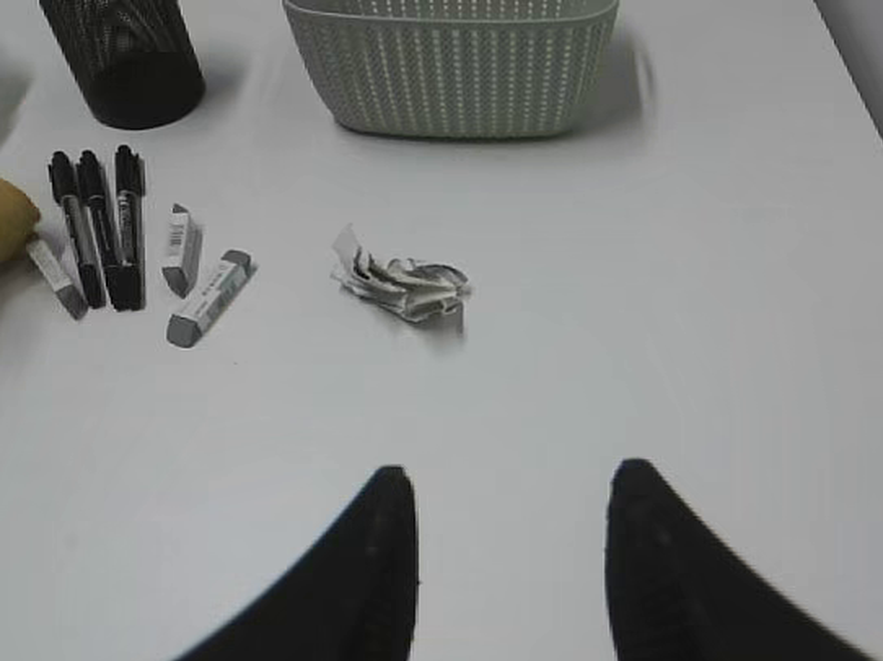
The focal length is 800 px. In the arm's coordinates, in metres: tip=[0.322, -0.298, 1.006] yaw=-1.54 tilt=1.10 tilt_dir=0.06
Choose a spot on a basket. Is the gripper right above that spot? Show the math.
Basket: pixel (448, 67)
Going straight down, the gripper lands: below the image
Gap right in the image ≈ -0.039 m
Gap up in the image ≈ 0.374 m
Image right, in the arm's axes = (cos(yaw), sin(yaw)) = (cos(-1.54), sin(-1.54)) = (0.031, -1.000)
Image up, in the arm's axes = (-sin(yaw), cos(yaw)) = (1.000, 0.031)
Move = gap right × image right + gap up × image up = -0.039 × (0.031, -1.000) + 0.374 × (1.000, 0.031) = (0.373, 0.051) m
Target = tip + move = (0.322, -0.298) + (0.373, 0.051) = (0.695, -0.247) m
Length of the move = √(0.373² + 0.051²) = 0.376 m
Lined up (within 0.02 m)? 0.376 ≥ 0.02, so no
